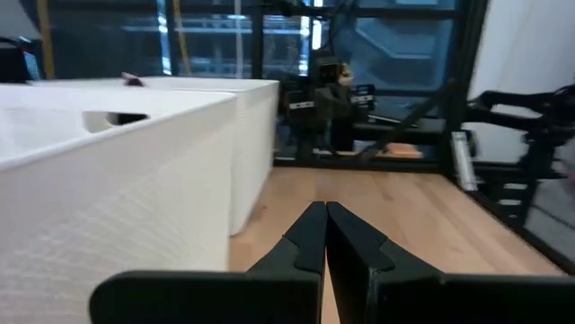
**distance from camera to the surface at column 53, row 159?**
9.0 centimetres.

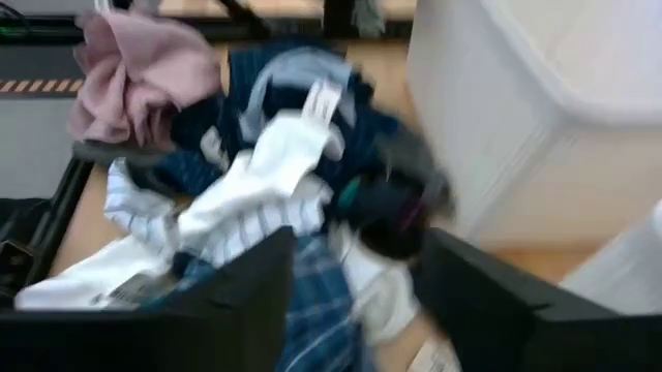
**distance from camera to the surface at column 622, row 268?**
19.5 centimetres.

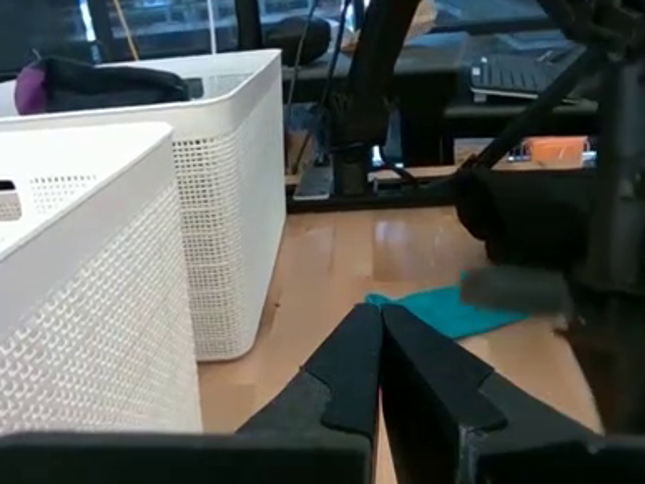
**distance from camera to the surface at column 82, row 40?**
299.6 centimetres.

